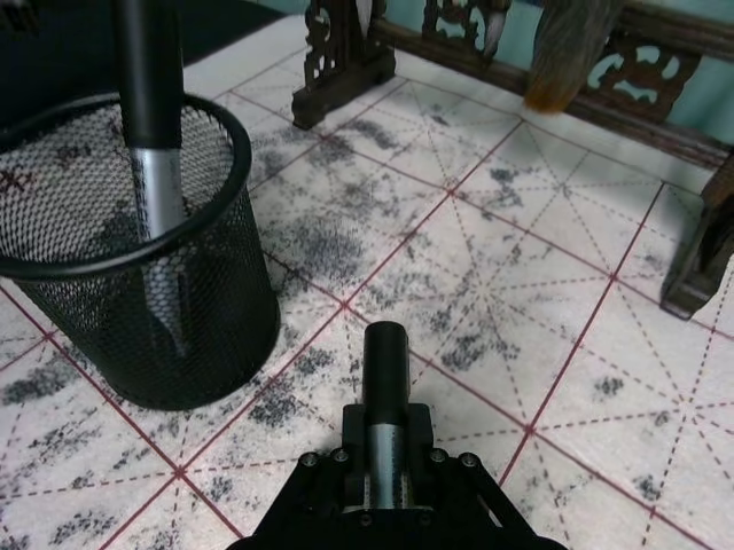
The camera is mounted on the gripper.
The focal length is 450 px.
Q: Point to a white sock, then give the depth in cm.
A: white sock not found
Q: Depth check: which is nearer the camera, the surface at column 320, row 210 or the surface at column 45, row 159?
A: surface at column 45, row 159
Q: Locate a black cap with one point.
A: column 387, row 350
